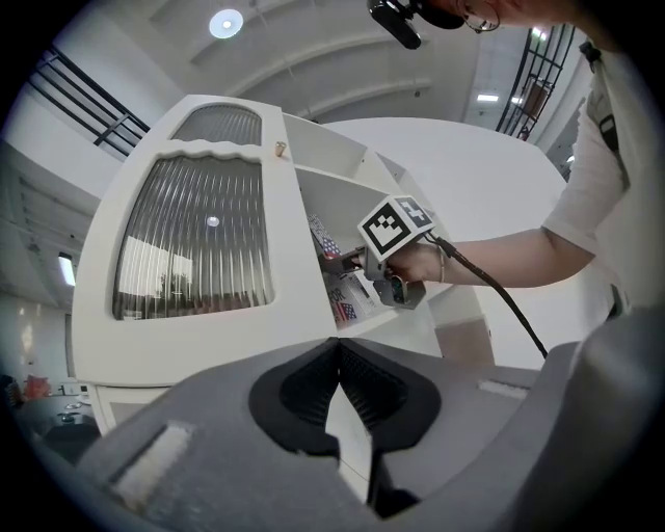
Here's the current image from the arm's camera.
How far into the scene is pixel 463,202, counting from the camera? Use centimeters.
57.7 cm

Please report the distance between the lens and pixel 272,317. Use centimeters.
14.7 cm

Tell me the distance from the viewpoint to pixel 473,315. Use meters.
0.536 m

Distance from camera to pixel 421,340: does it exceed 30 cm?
yes

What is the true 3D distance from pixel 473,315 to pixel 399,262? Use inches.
24.9 in

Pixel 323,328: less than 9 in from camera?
yes

